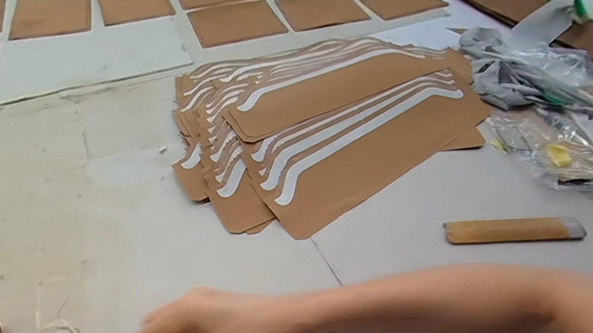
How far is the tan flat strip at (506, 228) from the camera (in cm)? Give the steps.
Edges: (444, 233), (584, 227)
Real size: about 17.2 cm
Apparent size = sqrt((584 - 444)^2 + (233 - 227)^2) = 140 px
Focal length: about 360 px
Depth = focal length * real size / apparent size = 360 * 17.2 / 140 = 44.2 cm
